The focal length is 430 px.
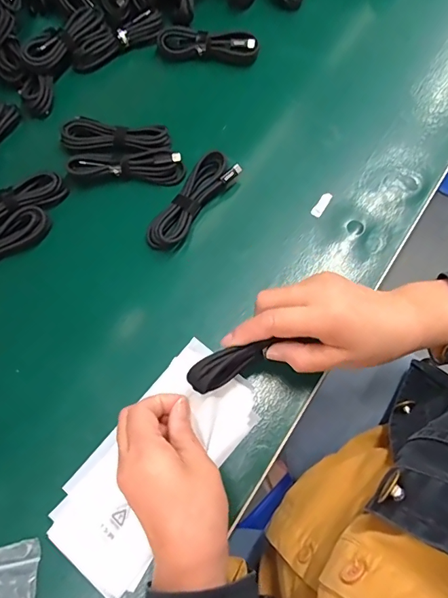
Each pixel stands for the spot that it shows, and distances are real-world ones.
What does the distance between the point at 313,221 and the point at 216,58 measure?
0.732 ft

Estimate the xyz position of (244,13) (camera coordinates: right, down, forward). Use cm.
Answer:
(2.5, -34.5, 51.9)

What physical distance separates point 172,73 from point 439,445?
45.4 centimetres

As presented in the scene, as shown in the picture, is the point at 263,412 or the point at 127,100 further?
the point at 127,100

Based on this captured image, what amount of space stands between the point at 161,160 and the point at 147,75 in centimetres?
14.2

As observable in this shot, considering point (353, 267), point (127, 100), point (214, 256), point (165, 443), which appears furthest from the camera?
point (127, 100)

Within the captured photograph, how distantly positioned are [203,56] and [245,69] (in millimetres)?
48

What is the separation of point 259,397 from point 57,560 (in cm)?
19.6

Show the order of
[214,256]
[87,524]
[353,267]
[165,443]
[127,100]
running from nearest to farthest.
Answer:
[165,443] < [87,524] < [353,267] < [214,256] < [127,100]

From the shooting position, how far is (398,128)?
17.66 inches

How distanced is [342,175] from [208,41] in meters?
0.212

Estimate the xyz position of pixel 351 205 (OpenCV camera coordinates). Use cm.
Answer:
(12.6, -9.2, 42.3)

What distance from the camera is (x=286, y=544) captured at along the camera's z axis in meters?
0.337

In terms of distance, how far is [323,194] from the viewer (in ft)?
1.402

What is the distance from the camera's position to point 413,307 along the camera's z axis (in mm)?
327

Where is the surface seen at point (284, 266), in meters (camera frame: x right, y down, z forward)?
(0.057, -0.030, 0.406)

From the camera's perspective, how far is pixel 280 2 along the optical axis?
19.88 inches

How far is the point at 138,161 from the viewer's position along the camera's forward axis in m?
0.423

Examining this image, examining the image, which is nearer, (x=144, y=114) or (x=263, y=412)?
(x=263, y=412)

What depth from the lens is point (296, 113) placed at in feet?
1.500

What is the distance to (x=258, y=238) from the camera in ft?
1.407

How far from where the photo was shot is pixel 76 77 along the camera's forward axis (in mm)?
493

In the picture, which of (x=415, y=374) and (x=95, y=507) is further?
(x=415, y=374)
